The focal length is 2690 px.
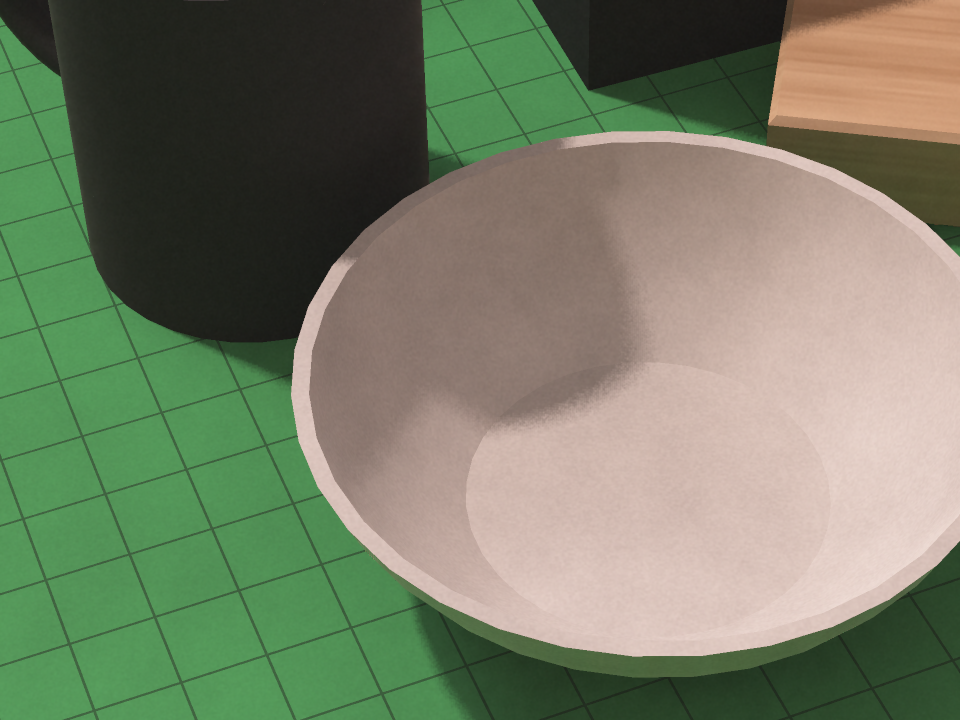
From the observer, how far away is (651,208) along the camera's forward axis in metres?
0.495

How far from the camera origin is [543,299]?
0.495m

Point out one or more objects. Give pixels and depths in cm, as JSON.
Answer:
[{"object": "bowl", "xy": [642, 400], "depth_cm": 48.9}]

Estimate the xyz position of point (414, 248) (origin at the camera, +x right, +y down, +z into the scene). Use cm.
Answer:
(-1.2, -2.0, 48.1)

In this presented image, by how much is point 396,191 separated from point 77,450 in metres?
0.076

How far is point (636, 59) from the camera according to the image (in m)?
0.554

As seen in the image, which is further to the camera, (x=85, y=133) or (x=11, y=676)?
(x=85, y=133)

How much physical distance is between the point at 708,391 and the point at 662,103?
8.5 centimetres

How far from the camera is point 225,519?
0.476m

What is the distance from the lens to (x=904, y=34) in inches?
20.81

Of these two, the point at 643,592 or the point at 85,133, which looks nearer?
the point at 643,592

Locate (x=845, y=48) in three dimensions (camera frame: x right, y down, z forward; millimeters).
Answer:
(72, -61, 526)

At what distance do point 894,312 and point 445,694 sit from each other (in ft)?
0.348

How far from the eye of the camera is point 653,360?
19.51 inches

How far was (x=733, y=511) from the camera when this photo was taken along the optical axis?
47.0 centimetres

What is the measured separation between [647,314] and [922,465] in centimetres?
6.4

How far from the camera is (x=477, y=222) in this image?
48.8cm

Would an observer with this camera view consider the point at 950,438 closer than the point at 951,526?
No
